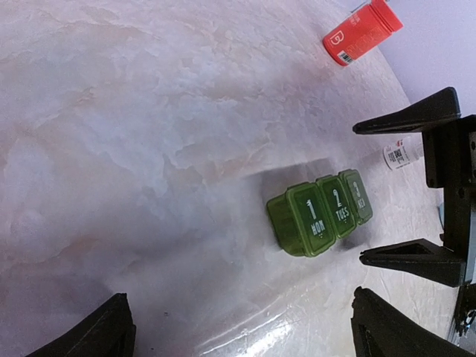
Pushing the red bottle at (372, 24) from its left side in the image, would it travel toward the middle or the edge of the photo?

the edge

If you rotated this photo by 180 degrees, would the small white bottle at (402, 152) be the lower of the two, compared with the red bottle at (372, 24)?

no

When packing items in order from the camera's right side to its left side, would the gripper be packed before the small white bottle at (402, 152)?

no

